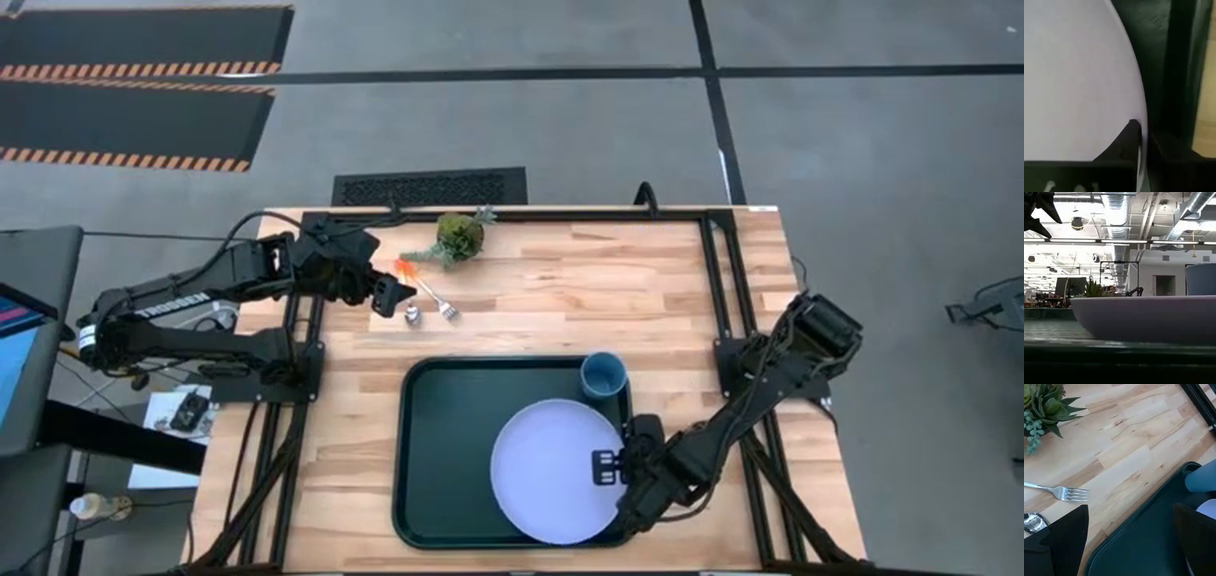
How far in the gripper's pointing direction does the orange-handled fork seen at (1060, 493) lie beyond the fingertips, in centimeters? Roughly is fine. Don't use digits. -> Twenty centimetres
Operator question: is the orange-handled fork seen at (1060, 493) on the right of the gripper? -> No
